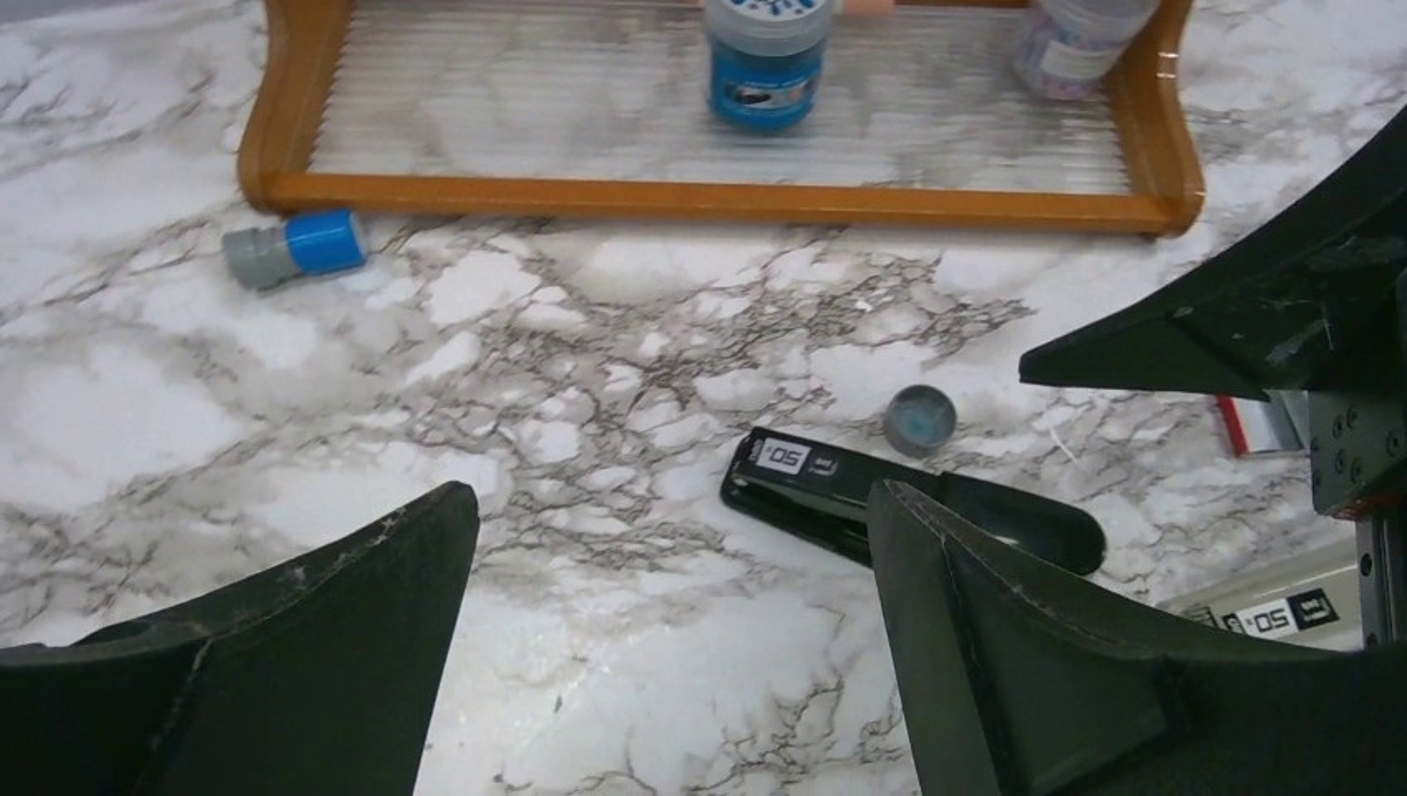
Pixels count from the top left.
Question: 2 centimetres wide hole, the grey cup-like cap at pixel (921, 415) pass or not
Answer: No

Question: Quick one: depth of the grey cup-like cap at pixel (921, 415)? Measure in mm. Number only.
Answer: 348

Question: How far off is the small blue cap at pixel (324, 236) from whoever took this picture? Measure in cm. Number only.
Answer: 35.4

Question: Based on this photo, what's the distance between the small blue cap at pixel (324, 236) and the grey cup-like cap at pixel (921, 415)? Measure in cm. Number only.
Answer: 30.7

